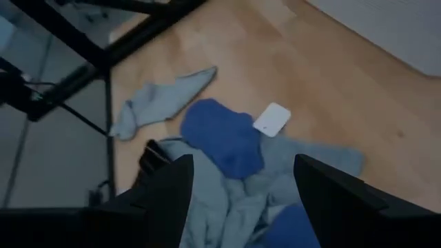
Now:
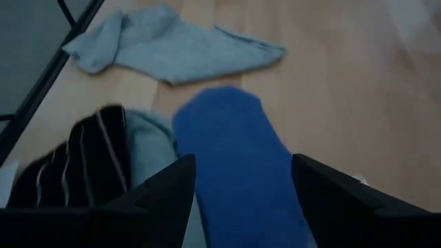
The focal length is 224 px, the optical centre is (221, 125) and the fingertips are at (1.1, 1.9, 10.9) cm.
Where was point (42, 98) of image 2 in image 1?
[115, 164]
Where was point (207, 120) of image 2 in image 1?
[195, 122]
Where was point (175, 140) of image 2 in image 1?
[186, 140]
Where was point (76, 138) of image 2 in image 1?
[143, 165]
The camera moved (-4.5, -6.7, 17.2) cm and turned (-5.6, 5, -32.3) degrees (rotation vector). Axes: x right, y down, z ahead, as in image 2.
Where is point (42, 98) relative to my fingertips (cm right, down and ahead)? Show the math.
Same point in image 1: (115, 164)
Lens distortion: small
Without the rotation = (115, 164) rotated by (5.6, -5, 32.3) degrees = (92, 73)
Disparity in x = 92 - 42 = 50 px
Pixels from centre = 92 - 221 = -129 px
Depth = (focal length × move right - pixels from centre × move ahead) / disparity = (224 × (-4.5) - (-129) × 17.2) / 50 = (-1008 - (-2218.8)) / 50 = 1210.8 / 50 = 24.2 cm
Right of the camera ≈ -19.6 cm
Down from the camera ≈ -2.9 cm
From the fingertips = (right, down, depth) - fingertips = (-19.6, -2.9, 24.2) - (1.1, 1.9, 10.9) = (-20.7, -4.8, 13.3) cm
If I closed now, would that point be between the fingertips? no
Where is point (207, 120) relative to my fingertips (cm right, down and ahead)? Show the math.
Same point in image 1: (195, 122)
Lens distortion: small
Without the rotation = (195, 122) rotated by (5.6, -5, 32.3) degrees = (188, 82)
Disparity in y = 82 - 120 = -38 px
Pixels from centre = 82 - 125 = -43 px
Depth = (focal length × move down - pixels from centre × move ahead) / disparity = (224 × (-6.7) - (-43) × 17.2) / (-38) = (-1500.8 - (-739.6)) / (-38) = -761.2 / (-38) = 20.0 cm
Right of the camera = (x - centre x) × depth / focal length = (207 - 221) × 20.0 / 224 = -1.2 cm
Down from the camera = (y - centre y) × depth / focal length = (120 - 125) × 20.0 / 224 = -0.4 cm
From the fingertips = (right, down, depth) - fingertips = (-1.2, -0.4, 20.0) - (1.1, 1.9, 10.9) = (-2.3, -2.3, 9.1) cm
If I closed now, would that point be between the fingertips? no
